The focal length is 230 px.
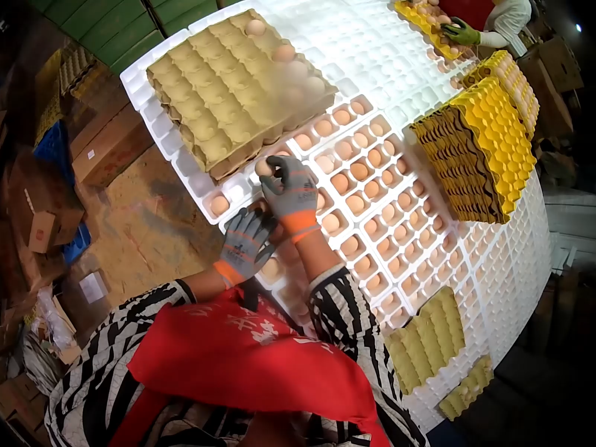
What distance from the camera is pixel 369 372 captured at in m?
0.24

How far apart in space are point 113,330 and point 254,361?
189mm

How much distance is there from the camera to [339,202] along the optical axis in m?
0.50

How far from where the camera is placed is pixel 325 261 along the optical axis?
1.210 ft

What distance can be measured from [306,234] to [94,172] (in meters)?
1.34

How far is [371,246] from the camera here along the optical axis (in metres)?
0.50

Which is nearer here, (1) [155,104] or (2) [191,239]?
(1) [155,104]

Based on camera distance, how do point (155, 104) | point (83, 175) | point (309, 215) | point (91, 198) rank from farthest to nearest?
point (91, 198)
point (83, 175)
point (155, 104)
point (309, 215)

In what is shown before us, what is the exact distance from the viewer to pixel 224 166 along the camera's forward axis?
399 mm

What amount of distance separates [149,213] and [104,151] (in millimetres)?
491

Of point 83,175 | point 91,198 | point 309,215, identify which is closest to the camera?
point 309,215

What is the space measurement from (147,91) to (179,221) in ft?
3.04

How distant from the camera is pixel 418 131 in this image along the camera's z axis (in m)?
0.47

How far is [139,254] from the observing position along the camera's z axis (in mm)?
1197

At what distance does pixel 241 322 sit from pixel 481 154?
20.56 inches

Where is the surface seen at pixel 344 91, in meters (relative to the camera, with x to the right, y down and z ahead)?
(0.129, -0.352, 0.530)

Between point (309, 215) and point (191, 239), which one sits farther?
point (191, 239)

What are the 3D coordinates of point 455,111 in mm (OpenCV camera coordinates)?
(315, -215, 331)

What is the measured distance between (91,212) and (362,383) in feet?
5.82

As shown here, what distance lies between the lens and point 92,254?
1.15 m

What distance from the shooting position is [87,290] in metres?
1.07

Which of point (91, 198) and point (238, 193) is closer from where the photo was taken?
point (238, 193)

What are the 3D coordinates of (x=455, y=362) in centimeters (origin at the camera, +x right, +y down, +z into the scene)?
(60.2, 52.8, 59.0)
